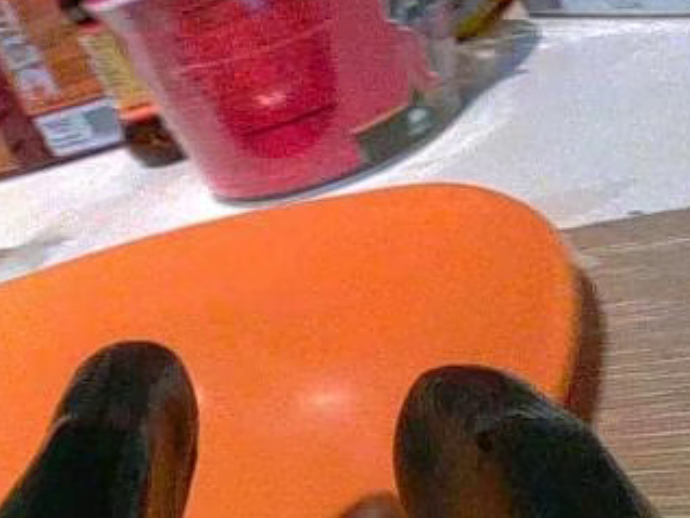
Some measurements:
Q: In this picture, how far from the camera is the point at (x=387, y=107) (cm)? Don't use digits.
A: Thirty centimetres.
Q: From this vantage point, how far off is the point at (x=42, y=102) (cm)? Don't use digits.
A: Forty-seven centimetres.
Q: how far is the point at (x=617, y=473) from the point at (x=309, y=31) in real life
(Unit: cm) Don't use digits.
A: Twenty-two centimetres.
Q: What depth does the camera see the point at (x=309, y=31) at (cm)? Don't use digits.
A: Twenty-eight centimetres.
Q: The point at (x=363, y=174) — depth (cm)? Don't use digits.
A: Thirty centimetres.
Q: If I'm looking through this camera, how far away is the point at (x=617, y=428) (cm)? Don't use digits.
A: Fifteen centimetres.
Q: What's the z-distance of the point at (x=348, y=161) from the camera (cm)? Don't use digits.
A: Thirty centimetres.
